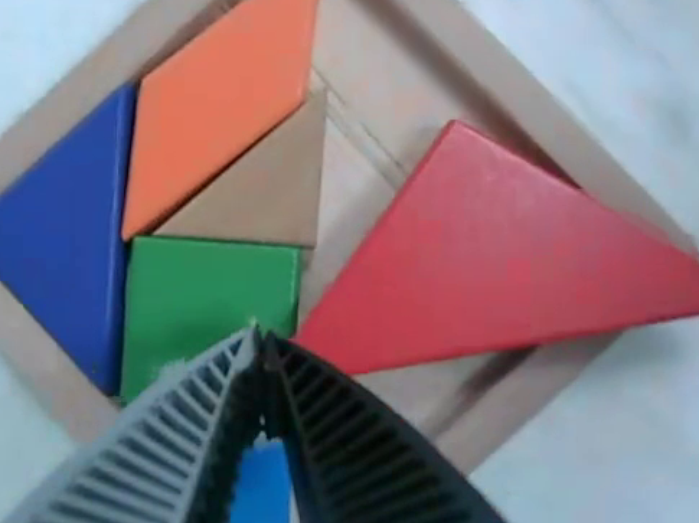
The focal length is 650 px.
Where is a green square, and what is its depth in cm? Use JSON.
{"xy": [206, 300], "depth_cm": 13.2}
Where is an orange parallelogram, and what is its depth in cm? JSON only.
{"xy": [221, 91], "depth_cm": 13.3}
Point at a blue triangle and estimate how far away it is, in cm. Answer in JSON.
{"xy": [56, 237], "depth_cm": 13.4}
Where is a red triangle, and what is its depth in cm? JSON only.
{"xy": [502, 257], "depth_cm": 12.5}
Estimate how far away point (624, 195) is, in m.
0.13
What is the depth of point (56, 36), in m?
0.14
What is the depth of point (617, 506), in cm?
13.7
